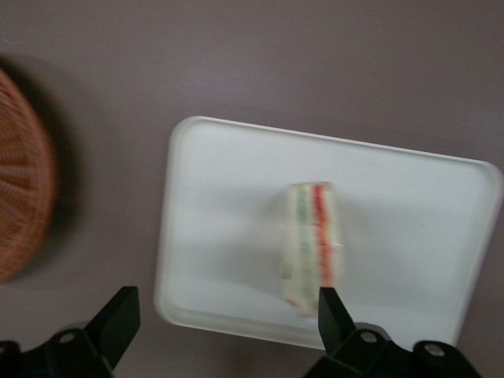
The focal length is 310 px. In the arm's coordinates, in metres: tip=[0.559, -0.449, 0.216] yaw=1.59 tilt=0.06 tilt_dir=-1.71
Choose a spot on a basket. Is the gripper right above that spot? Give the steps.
Basket: pixel (20, 208)
Where the gripper would land: (252, 209)
Gap right in the image ≈ -0.285 m
Gap up in the image ≈ 0.003 m
Image right, in the arm's axes = (cos(yaw), sin(yaw)) = (cos(1.59), sin(1.59)) = (-0.019, 1.000)
Image up, in the arm's axes = (-sin(yaw), cos(yaw)) = (-1.000, -0.019)
Move = gap right × image right + gap up × image up = -0.285 × (-0.019, 1.000) + 0.003 × (-1.000, -0.019) = (0.002, -0.285) m
New position = tip + move = (0.559, -0.449) + (0.002, -0.285) = (0.561, -0.734) m
Length of the move = √(0.002² + (-0.285)²) = 0.285 m
Lined up (within 0.02 m)? 0.285 ≥ 0.02, so no
